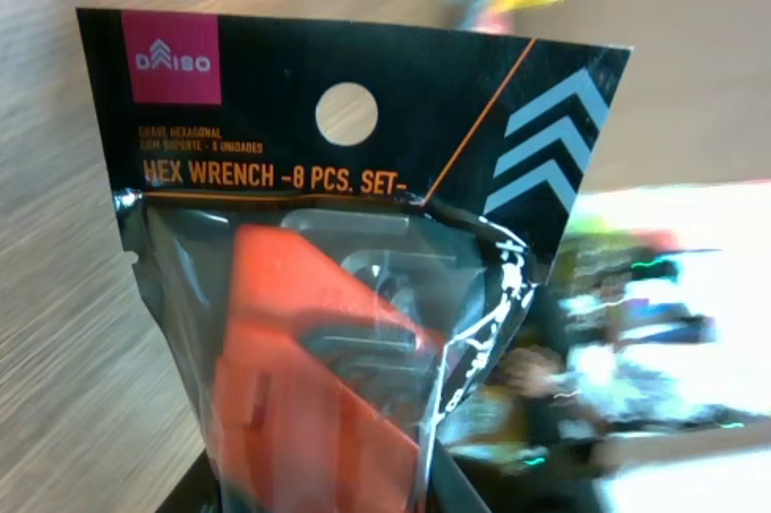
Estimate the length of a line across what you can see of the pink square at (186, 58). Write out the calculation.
Actual size ~ 1.4 cm
Edges: (128, 58), (218, 58)
Size in the image = 218 - 128 = 90 px
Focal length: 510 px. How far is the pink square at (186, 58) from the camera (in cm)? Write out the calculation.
Distance from the camera = focal length * actual size / size in the image = 510 * 1.4 / 90 = 7.9 cm
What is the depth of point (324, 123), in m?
0.086
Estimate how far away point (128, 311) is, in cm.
18.4
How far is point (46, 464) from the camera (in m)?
0.163
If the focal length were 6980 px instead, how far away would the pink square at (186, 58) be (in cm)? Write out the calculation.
Distance from the camera = focal length * actual size / size in the image = 6980 * 1.4 / 90 = 108.6 cm
